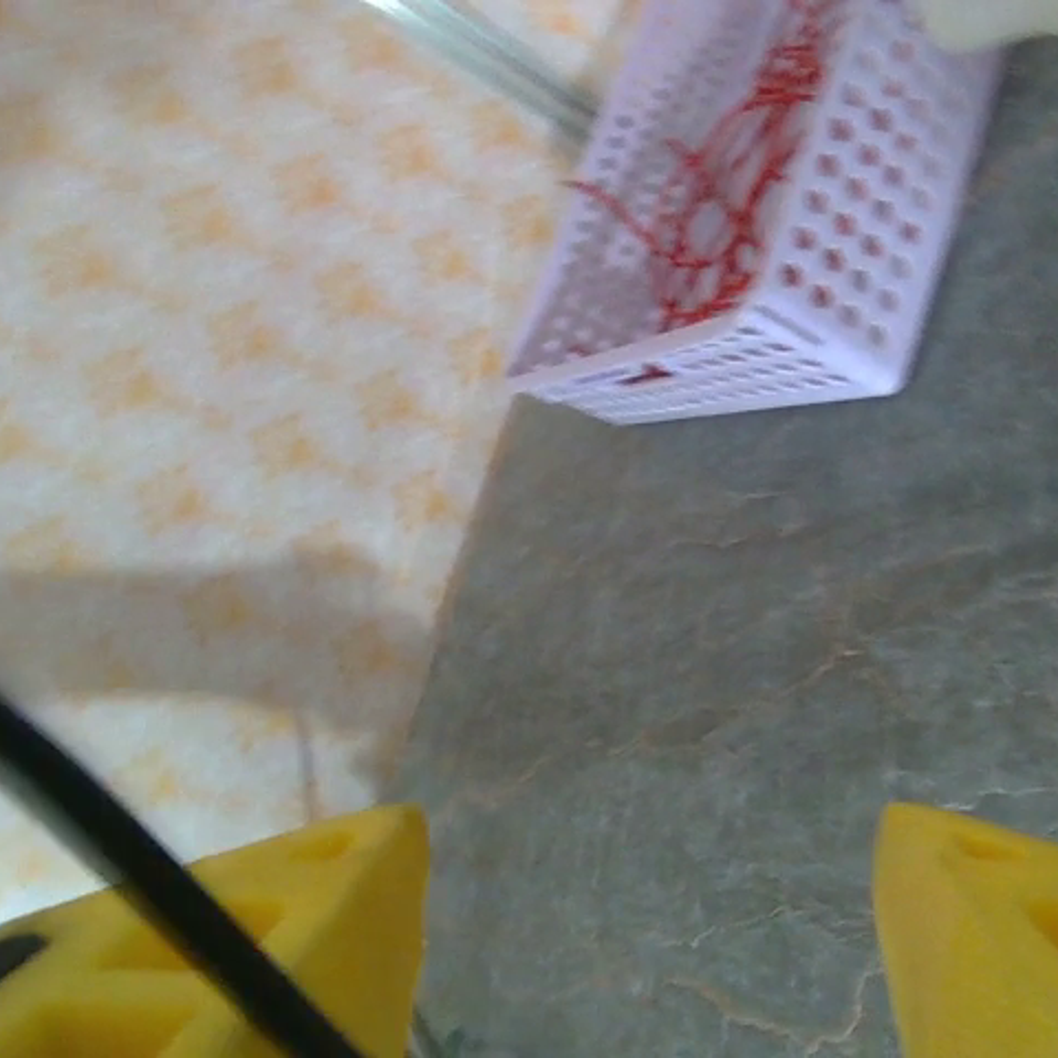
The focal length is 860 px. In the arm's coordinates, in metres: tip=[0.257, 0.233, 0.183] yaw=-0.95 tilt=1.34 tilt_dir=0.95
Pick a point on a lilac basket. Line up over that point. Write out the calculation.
Lilac basket: pixel (818, 287)
Where the gripper would land: right of the picture
Offset right in the picture: about -0.031 m
Offset up in the picture: about 0.228 m
Picture right, in the arm's axes = (cos(yaw), sin(yaw)) = (cos(-0.95), sin(-0.95)) = (0.582, -0.813)
Picture up, in the arm's axes = (-sin(yaw), cos(yaw)) = (0.813, 0.582)
Move = offset right * picture right + offset up * picture up = -0.031 * (0.582, -0.813) + 0.228 * (0.813, 0.582) = (0.167, 0.158) m
Goal = tip + move = (0.257, 0.233) + (0.167, 0.158) = (0.424, 0.391) m
Distance to move = sqrt(0.167^2 + 0.158^2) = 0.230 m
Already lined up (within 0.02 m)? 0.230 >= 0.02, so no
